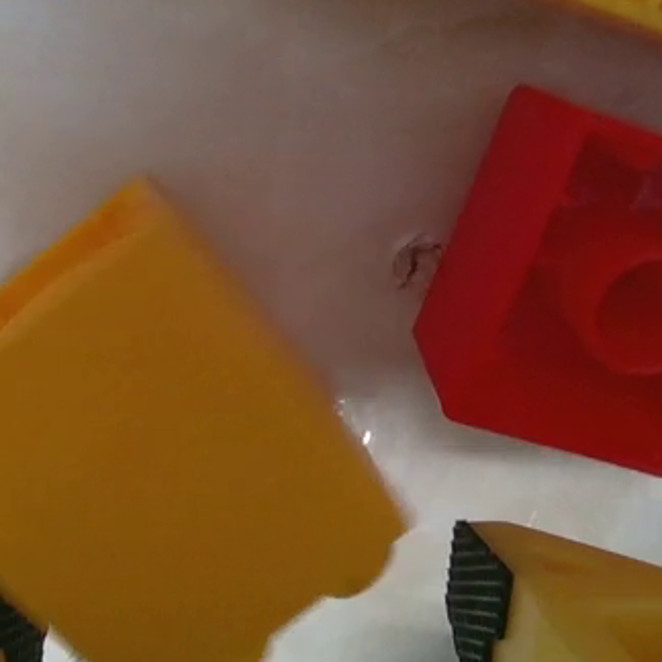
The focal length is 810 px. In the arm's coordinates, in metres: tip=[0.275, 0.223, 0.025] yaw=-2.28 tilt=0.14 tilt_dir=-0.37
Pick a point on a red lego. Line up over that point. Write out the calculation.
Red lego: at (650, 305)
Where the gripper would land: (250, 561)
Gap right in the picture ≈ 0.039 m
Gap up in the picture ≈ 0.035 m
Picture right, in the arm's axes = (cos(yaw), sin(yaw)) = (cos(-2.28), sin(-2.28)) = (-0.651, -0.759)
Picture up, in the arm's axes = (-sin(yaw), cos(yaw)) = (0.759, -0.651)
Move = gap right * picture right + gap up * picture up = 0.039 * (-0.651, -0.759) + 0.035 * (0.759, -0.651) = (0.001, -0.052) m
Target = tip + move = (0.275, 0.223) + (0.001, -0.052) = (0.276, 0.171) m
Length of the move = sqrt(0.001^2 + (-0.052)^2) = 0.052 m
Lined up already (within 0.02 m)? 0.052 >= 0.02, so no
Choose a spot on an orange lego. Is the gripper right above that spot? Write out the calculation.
Orange lego: at (144, 468)
Where the gripper would land: (250, 561)
Gap right in the picture ≈ -0.009 m
Gap up in the picture ≈ 0.024 m
Picture right, in the arm's axes = (cos(yaw), sin(yaw)) = (cos(-2.28), sin(-2.28)) = (-0.651, -0.759)
Picture up, in the arm's axes = (-sin(yaw), cos(yaw)) = (0.759, -0.651)
Move = gap right * picture right + gap up * picture up = -0.009 * (-0.651, -0.759) + 0.024 * (0.759, -0.651) = (0.024, -0.009) m
Target = tip + move = (0.275, 0.223) + (0.024, -0.009) = (0.299, 0.214) m
Length of the move = sqrt(0.024^2 + (-0.009)^2) = 0.026 m
Lined up (within 0.02 m)? 0.026 >= 0.02, so no
